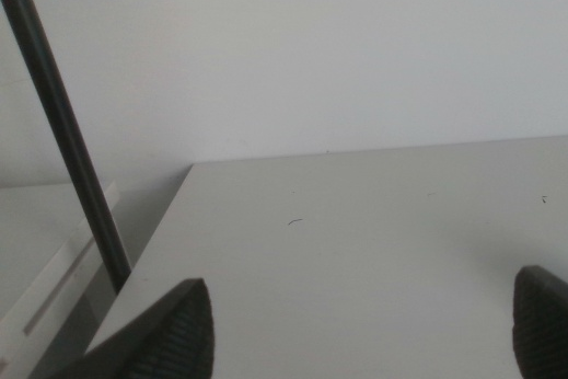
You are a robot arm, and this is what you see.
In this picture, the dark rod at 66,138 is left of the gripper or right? I'm going with left.
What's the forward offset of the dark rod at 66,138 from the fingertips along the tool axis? The dark rod at 66,138: 307 mm.
